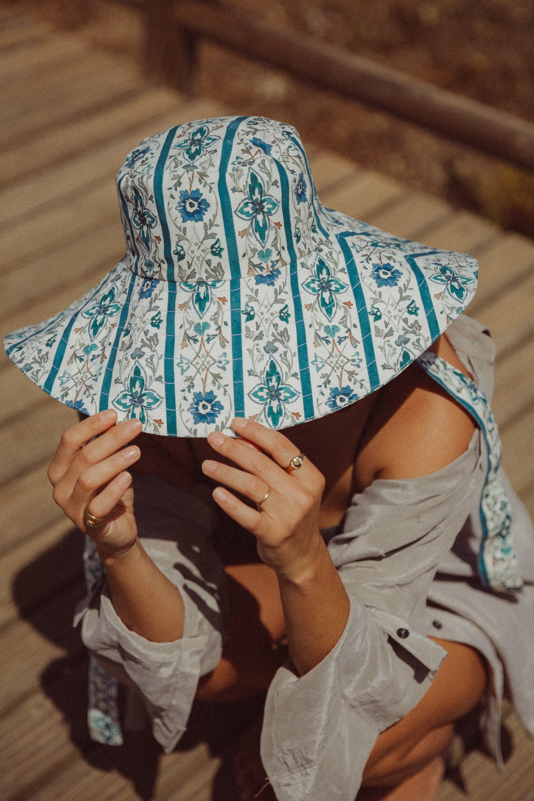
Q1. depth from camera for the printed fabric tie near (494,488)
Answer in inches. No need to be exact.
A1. around 46 in

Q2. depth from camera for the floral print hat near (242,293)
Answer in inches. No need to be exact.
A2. around 41 in

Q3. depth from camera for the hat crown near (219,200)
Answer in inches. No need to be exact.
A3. around 39 in

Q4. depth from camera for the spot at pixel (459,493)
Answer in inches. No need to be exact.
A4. around 45 in

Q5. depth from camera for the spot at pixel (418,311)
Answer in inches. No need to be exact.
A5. around 41 in

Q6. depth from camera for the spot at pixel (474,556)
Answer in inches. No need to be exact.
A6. around 48 in

